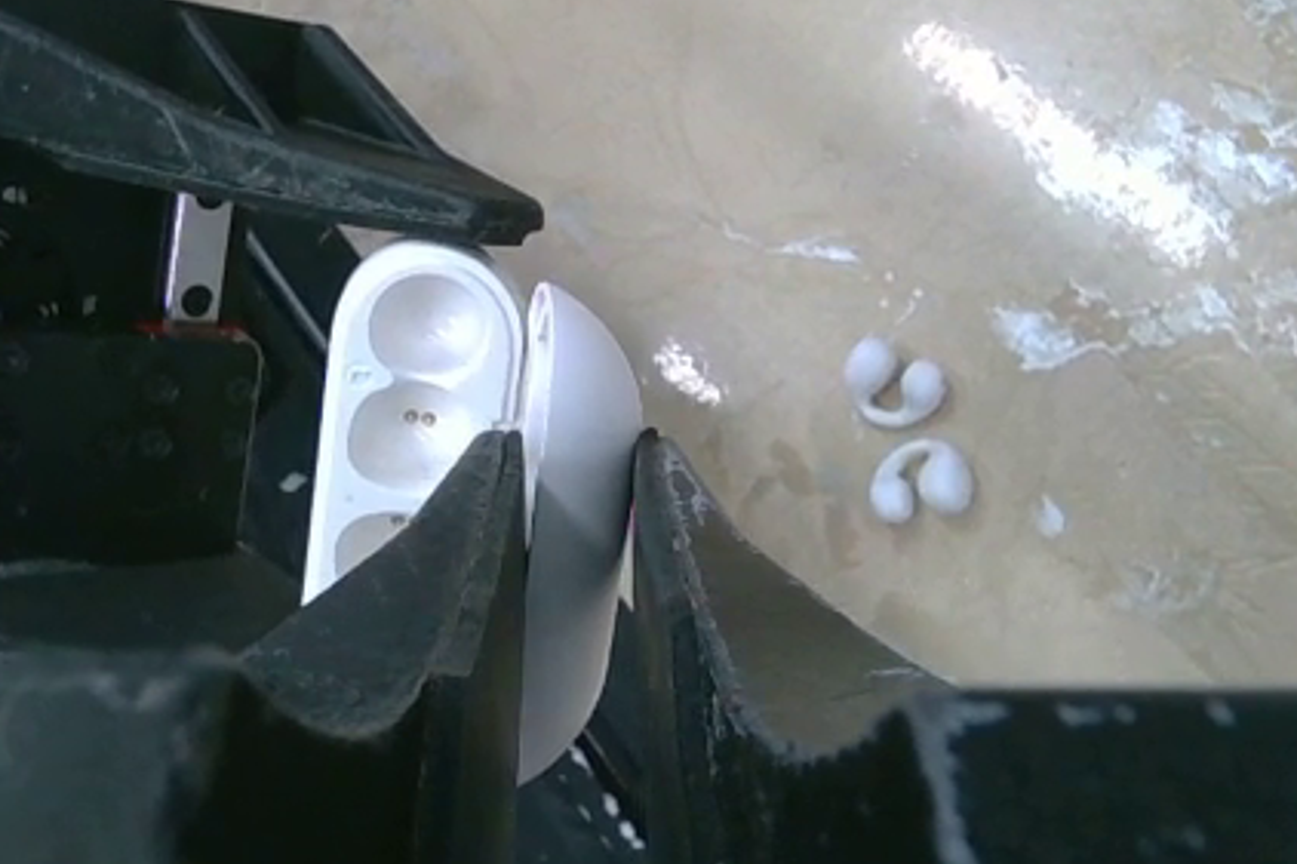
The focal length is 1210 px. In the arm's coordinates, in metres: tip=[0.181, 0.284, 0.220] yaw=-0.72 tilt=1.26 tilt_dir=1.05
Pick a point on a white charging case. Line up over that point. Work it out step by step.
White charging case: pixel (434, 355)
Where the gripper would land: (581, 459)
Error right in the image ≈ -0.017 m
Error up in the image ≈ 0.015 m
Image right, in the arm's axes = (cos(yaw), sin(yaw)) = (cos(-0.72), sin(-0.72)) = (0.752, -0.659)
Image up, in the arm's axes = (-sin(yaw), cos(yaw)) = (0.659, 0.752)
Move = error right × image right + error up × image up = -0.017 × (0.752, -0.659) + 0.015 × (0.659, 0.752) = (-0.003, 0.022) m
New position = tip + move = (0.181, 0.284) + (-0.003, 0.022) = (0.178, 0.306) m
Distance to move = √((-0.003)² + 0.022²) = 0.022 m
Lined up already (within 0.02 m)? 0.022 ≥ 0.02, so no
